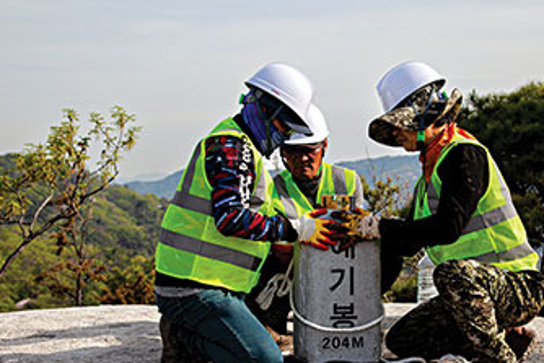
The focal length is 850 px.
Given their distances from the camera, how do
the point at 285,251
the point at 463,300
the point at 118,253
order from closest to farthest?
the point at 463,300, the point at 285,251, the point at 118,253

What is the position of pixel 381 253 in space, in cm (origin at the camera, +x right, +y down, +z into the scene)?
(62, 40, 475)

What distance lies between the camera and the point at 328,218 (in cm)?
446

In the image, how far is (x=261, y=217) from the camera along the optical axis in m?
4.38

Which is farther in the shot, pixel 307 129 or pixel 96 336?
pixel 96 336

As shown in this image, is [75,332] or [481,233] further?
[75,332]

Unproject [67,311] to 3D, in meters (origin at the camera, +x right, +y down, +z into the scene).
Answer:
(-1.63, 1.05, 6.94)

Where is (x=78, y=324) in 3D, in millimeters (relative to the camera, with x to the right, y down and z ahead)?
(-1395, 1041, 6277)

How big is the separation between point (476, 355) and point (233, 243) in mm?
1423

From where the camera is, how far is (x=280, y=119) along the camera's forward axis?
4568 millimetres

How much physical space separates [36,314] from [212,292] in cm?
266

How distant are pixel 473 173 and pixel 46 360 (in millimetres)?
2738

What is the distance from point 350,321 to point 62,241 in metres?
6.29

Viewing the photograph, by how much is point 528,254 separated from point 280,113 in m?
1.57

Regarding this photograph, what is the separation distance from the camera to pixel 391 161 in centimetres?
1139

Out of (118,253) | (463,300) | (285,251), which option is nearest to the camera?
(463,300)

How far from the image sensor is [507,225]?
4.48m

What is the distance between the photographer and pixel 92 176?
9.96 metres

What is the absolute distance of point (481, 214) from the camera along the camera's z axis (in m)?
4.46

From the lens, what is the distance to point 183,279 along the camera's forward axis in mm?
4559

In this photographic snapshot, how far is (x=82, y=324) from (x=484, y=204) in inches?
127

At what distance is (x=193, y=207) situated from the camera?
14.8 ft

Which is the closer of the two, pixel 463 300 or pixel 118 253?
pixel 463 300
